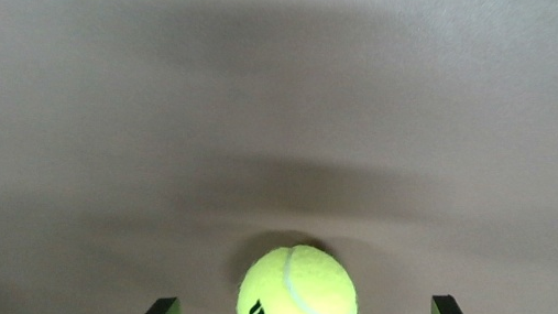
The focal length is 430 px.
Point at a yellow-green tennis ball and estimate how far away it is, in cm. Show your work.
Location: (296, 302)
Endpoints: (237, 308), (357, 308)
Size in pixels = 357 - 237 = 120 px
True size ≈ 6.4 cm
Depth = focal length * true size / size in pixels = 430 * 6.4 / 120 = 22.9 cm
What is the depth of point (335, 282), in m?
0.225
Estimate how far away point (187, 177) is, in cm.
24.8
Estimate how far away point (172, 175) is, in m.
0.248
